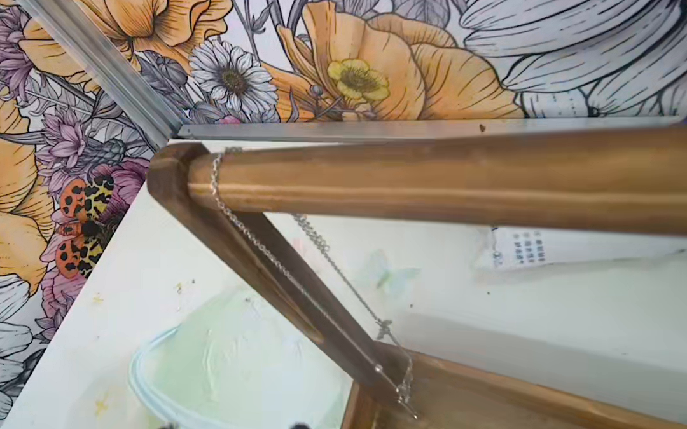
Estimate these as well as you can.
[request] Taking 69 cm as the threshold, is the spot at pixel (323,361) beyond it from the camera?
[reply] no
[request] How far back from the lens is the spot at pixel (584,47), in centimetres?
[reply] 35.0 cm
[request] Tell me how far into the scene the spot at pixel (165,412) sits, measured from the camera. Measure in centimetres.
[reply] 38.1 cm
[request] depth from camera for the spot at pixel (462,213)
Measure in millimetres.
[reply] 98 mm
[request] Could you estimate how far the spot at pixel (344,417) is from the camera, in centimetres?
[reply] 30.2 cm
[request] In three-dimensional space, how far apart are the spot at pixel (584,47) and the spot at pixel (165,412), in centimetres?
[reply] 43.6 cm
